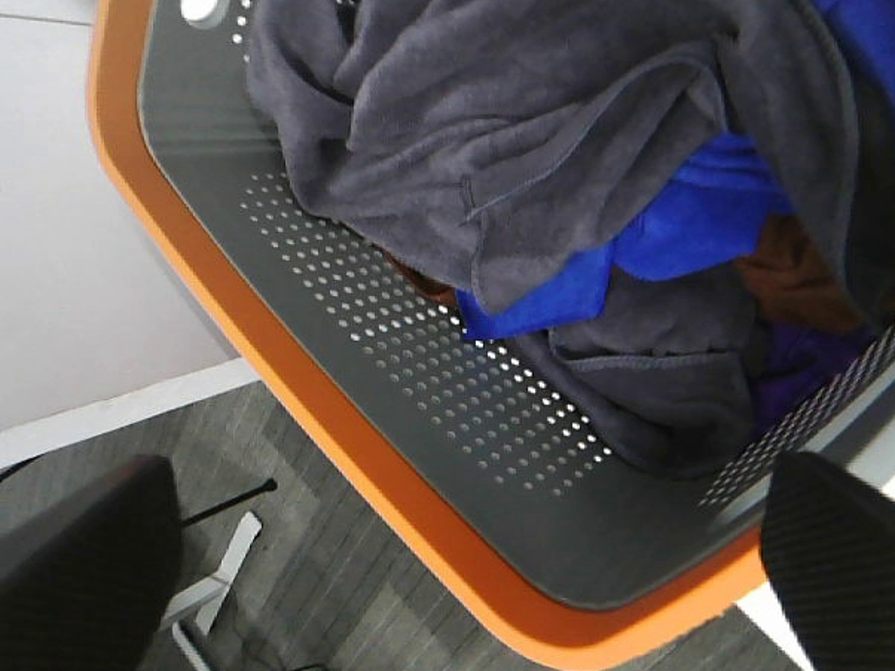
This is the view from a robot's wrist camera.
**Work out how far left or right the towel at column 521, row 124 is from the claw. Use cm.**
right by 2.7

**Please say if the blue cloth at column 692, row 213 is on the left or right of the tool.**
right

**Robot self-check: advance 50cm in gripper direction; still short of the towel at column 521, row 124?**
no

**How far should the end effector advance along its axis to be level with the blue cloth at column 692, row 213 in cm? Digits only.**
22.7

